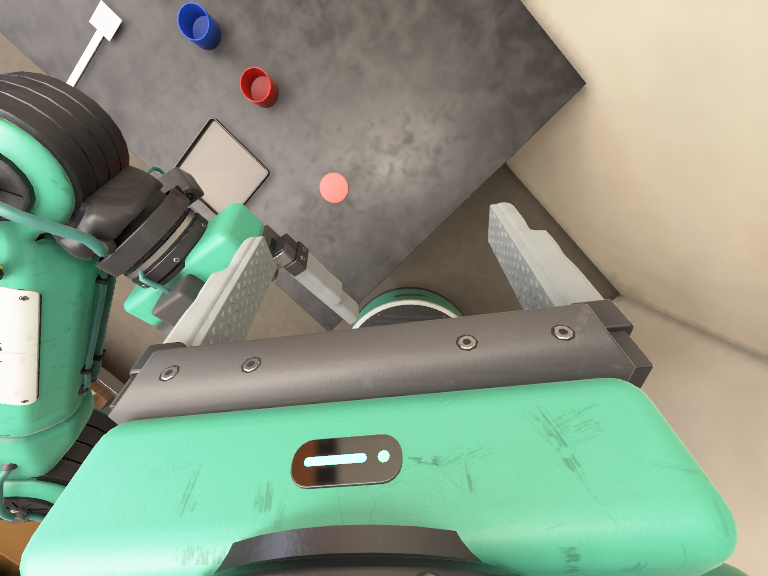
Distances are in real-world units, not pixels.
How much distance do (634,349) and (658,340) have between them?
143.2 cm

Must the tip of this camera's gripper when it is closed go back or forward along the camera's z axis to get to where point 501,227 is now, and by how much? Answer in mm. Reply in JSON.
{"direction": "back", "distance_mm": 25}

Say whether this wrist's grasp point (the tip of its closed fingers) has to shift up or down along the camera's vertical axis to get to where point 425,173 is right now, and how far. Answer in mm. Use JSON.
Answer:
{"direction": "up", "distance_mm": 217}

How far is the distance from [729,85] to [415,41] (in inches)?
19.15

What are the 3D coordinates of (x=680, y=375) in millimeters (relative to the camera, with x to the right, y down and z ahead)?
(930, 275, 1015)

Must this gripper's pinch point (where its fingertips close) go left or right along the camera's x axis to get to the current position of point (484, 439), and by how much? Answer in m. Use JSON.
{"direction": "right", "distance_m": 0.021}

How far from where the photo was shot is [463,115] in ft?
2.136

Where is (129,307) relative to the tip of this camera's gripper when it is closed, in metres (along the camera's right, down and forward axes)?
(-0.181, 0.039, 0.071)

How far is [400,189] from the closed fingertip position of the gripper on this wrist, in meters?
0.567

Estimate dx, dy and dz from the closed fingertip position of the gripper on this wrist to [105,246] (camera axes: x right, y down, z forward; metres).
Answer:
(-0.154, 0.002, 0.020)

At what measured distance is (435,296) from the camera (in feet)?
4.562

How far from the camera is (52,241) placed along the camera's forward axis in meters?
0.189

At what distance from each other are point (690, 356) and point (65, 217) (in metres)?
1.460

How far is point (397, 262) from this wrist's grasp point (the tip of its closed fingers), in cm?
57.8

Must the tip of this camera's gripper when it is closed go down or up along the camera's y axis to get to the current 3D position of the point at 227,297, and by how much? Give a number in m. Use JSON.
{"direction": "down", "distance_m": 0.029}

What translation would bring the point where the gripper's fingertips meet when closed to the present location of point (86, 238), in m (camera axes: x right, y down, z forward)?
(-0.156, -0.001, 0.010)

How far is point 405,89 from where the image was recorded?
645 millimetres

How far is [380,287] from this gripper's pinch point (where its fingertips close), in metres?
1.375

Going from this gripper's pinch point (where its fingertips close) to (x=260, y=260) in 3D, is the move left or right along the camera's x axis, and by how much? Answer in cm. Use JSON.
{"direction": "left", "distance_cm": 5.5}

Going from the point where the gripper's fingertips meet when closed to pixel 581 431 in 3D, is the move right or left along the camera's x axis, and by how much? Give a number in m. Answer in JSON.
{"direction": "right", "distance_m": 0.036}
